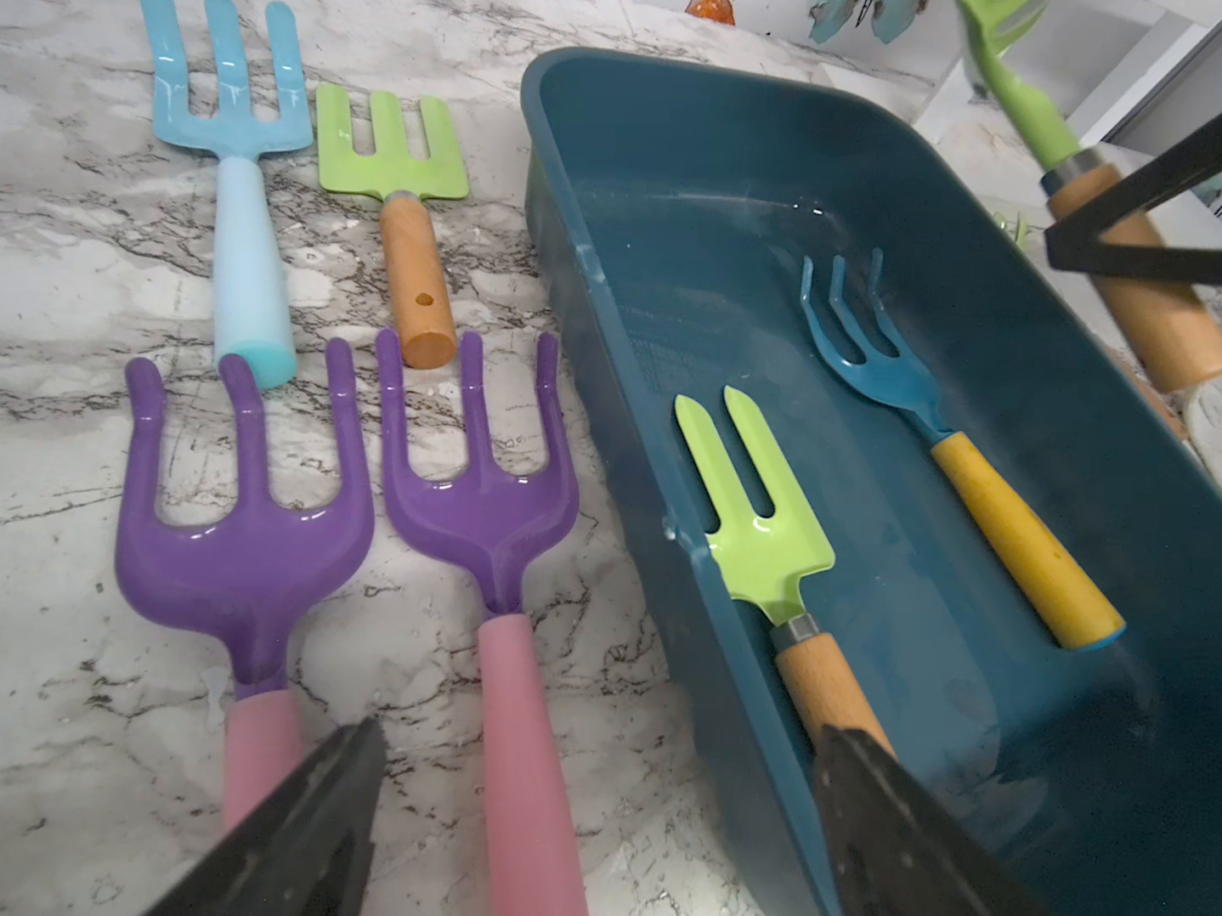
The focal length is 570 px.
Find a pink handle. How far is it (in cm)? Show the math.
Pixel: (523, 771)
Endpoints: (484, 773), (561, 768)
Size in the image = √((561 - 484)² + (773 - 768)²) = 77 px
Real size ≈ 2.1 cm
Distance from the camera = focal length × real size / size in the image = 570 × 2.1 / 77 = 15.5 cm
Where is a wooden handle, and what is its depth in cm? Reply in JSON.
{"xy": [421, 303], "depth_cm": 22.7}
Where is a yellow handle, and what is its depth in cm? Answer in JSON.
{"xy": [1083, 619], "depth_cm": 23.4}
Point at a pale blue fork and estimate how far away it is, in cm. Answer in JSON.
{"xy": [251, 290], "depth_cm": 20.4}
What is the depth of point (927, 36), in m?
0.604
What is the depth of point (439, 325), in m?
0.220
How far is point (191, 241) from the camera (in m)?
0.235
